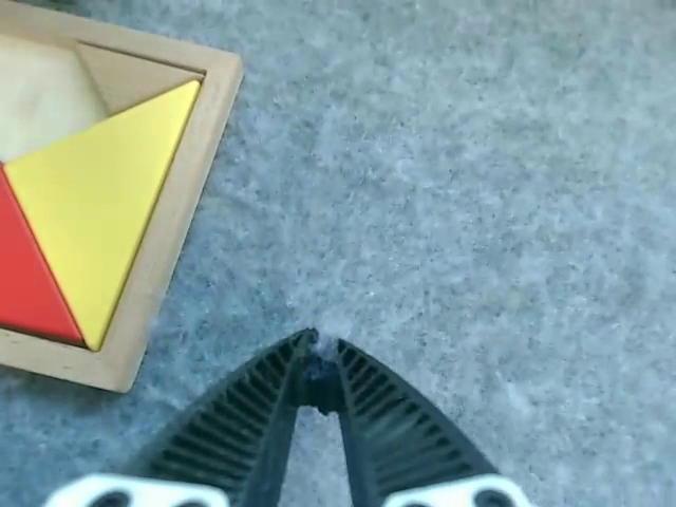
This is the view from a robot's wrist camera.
Taking depth into account, what's the distance between the point at column 68, row 220 and the point at column 655, row 145 (centimeters)? No need to be exact. Answer in JSON.
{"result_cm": 21}
camera to the point at column 387, row 335 distance pls
Give it in centimeters. No need to be exact. Answer in JSON.
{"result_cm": 16}
Depth of the point at column 348, row 100 from the viewer (centimeters)? No need to be exact. Answer in JSON.
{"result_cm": 18}
What's the depth of the point at column 530, row 318 in this frame (centimeters)? No need to be exact. Answer in JSON.
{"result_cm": 16}
Which has the larger depth value, the point at column 228, row 51 or the point at column 68, row 220? Answer in JSON.
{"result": "point at column 228, row 51"}
Distance of the point at column 568, row 23 from the lens (centimeters)? No need to be exact. Answer in JSON.
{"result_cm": 20}
Find the depth of the point at column 655, row 145. Give it in centimeters. No need to be exact. Answer in JSON.
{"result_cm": 18}
